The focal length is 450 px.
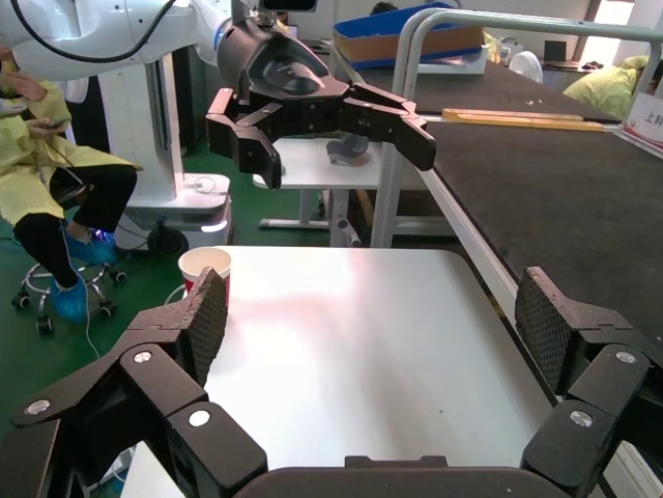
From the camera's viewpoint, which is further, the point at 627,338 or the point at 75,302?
the point at 75,302

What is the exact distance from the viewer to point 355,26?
1.71 meters

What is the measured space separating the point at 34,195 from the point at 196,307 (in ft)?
5.47

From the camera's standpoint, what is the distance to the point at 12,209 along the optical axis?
1444 mm

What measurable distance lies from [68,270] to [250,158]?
1585mm

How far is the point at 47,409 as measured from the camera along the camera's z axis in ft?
0.28

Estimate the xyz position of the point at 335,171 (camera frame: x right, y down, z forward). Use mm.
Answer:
(13, -254, 1492)

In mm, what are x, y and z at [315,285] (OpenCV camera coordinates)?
(-31, 71, 876)

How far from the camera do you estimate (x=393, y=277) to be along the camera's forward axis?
35.71 inches

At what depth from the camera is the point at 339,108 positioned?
1.151ft

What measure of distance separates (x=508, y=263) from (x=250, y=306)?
455mm

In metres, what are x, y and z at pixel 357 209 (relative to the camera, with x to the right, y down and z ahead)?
(0.095, -0.142, 1.613)

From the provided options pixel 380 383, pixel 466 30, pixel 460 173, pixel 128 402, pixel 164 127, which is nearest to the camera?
pixel 128 402

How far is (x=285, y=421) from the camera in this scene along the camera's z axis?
1.989 feet

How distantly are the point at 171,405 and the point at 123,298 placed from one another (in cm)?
217.0

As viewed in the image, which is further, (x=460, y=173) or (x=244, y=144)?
(x=460, y=173)

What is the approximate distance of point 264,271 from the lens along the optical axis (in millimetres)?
909

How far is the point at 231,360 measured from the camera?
701 mm

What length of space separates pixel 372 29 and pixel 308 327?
1.36m

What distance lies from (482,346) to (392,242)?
1.871ft

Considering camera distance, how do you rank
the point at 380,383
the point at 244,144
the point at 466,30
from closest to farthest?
the point at 244,144 → the point at 380,383 → the point at 466,30

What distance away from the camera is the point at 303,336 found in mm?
753

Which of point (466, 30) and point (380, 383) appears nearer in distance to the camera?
point (380, 383)
